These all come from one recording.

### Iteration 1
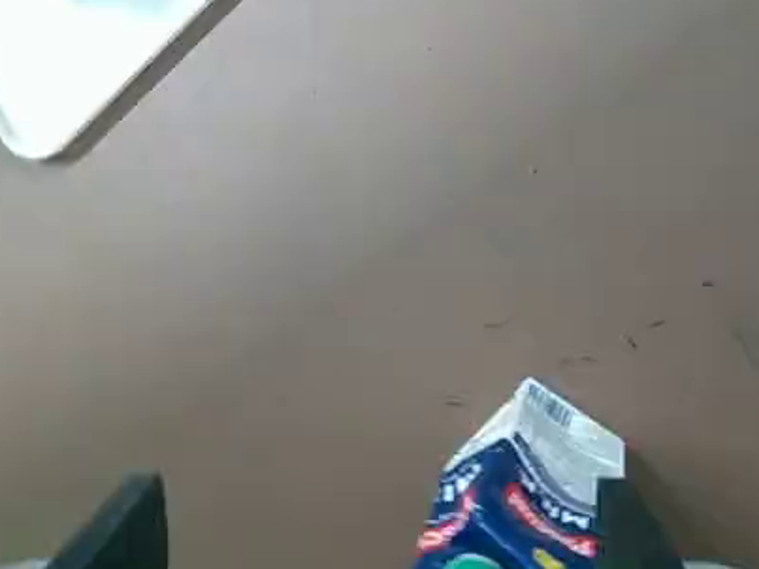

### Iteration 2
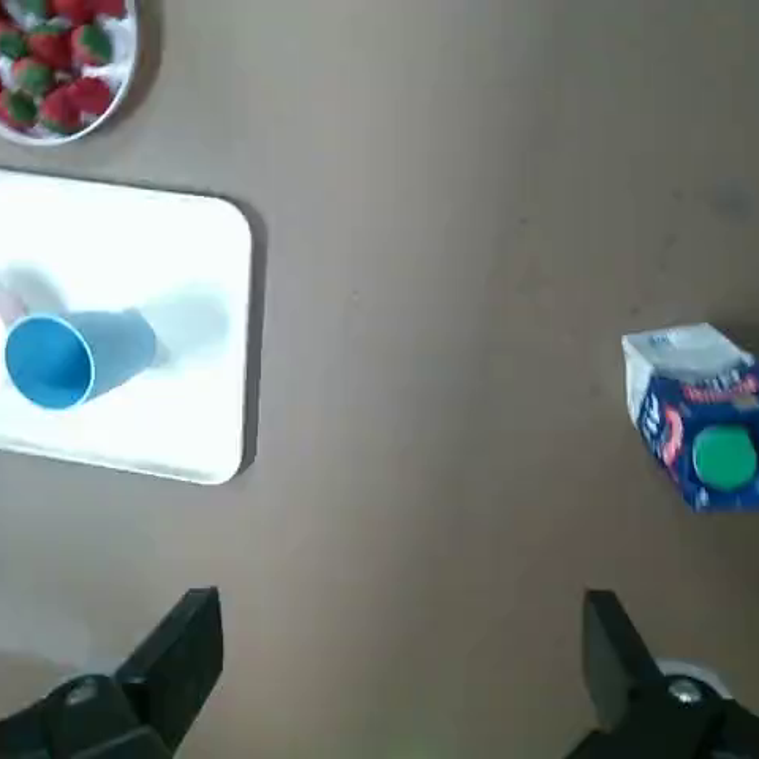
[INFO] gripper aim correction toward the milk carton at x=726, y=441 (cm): right 16.5, then up 0.1
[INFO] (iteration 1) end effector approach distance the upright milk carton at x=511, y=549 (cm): 10.8
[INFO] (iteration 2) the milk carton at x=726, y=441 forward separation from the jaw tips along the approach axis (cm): 18.2
